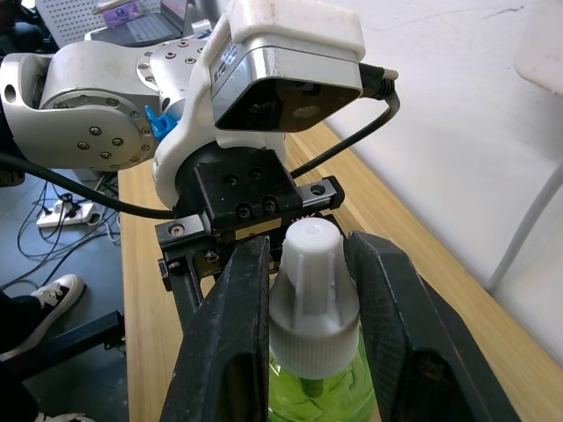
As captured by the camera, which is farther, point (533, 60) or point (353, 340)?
point (533, 60)

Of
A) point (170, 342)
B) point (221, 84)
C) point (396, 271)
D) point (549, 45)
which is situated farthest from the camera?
point (170, 342)

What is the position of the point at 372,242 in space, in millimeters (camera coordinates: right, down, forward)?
(24, 8, 91)

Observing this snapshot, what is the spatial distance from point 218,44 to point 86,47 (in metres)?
0.113

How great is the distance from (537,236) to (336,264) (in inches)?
8.90

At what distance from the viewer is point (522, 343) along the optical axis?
0.273 m

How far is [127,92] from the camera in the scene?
16.6 centimetres

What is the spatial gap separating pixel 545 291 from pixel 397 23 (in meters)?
0.243

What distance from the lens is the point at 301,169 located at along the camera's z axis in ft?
0.649

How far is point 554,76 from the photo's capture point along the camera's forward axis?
16.2 centimetres

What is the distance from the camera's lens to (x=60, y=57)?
175 mm

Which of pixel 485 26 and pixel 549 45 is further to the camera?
pixel 485 26

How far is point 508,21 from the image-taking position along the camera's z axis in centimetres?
20.8

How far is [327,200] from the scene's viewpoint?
0.152m

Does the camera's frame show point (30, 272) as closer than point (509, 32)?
No

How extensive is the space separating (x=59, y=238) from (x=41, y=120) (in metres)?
1.220

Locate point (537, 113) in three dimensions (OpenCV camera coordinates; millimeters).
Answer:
(157, -60, 208)

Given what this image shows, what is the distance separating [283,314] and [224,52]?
7.9cm

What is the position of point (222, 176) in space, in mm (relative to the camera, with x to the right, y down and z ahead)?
(-24, -14, 138)

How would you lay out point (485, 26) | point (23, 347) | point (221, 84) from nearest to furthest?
1. point (221, 84)
2. point (485, 26)
3. point (23, 347)

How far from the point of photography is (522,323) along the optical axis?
0.931 feet

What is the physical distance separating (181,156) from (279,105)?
0.226ft

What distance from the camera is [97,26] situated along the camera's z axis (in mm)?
984
